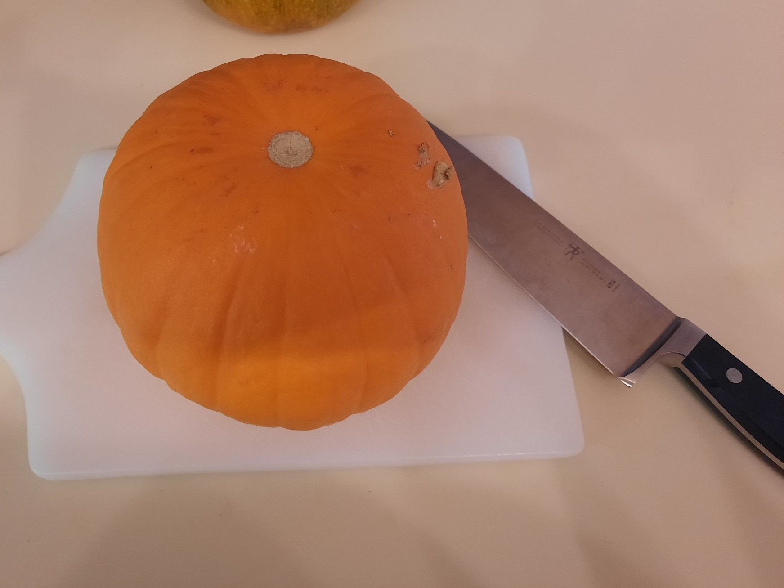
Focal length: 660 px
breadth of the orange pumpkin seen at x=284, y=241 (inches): 6
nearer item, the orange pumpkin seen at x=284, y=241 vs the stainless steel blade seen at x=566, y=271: orange pumpkin
